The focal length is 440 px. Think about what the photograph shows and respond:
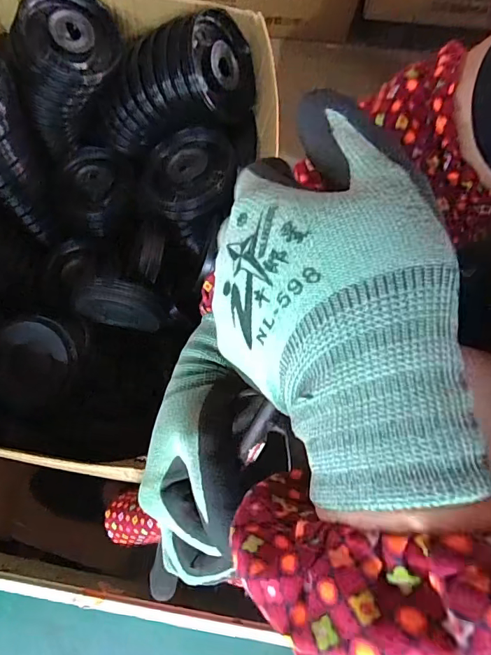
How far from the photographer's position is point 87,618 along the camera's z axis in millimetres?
392

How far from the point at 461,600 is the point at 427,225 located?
0.351 ft

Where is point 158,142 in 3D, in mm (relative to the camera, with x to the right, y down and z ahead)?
(-152, -312, 751)

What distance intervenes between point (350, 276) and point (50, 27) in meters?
0.731

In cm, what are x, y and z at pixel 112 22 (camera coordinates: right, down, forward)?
(-22.3, -50.2, 73.4)

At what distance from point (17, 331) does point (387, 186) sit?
59.0 centimetres

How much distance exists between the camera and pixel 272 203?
0.543 feet

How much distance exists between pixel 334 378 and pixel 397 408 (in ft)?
0.067

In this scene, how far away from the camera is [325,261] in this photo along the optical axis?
5.80 inches

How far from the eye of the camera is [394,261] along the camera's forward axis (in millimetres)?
143

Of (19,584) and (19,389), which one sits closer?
(19,584)

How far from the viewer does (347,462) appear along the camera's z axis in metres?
0.141

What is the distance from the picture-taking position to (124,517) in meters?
0.428

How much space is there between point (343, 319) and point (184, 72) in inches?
25.70

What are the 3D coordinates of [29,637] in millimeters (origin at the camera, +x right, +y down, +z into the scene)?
(-209, 301, 379)

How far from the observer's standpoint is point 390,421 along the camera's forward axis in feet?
0.445

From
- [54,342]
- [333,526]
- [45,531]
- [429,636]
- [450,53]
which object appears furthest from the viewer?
[45,531]

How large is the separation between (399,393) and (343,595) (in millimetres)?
60

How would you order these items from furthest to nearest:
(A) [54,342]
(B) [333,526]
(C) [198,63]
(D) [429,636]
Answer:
(C) [198,63] > (A) [54,342] > (B) [333,526] > (D) [429,636]

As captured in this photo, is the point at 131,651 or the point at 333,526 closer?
the point at 333,526

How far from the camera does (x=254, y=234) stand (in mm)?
168

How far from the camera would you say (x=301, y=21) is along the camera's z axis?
6.507 ft

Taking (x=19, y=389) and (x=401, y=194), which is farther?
(x=19, y=389)
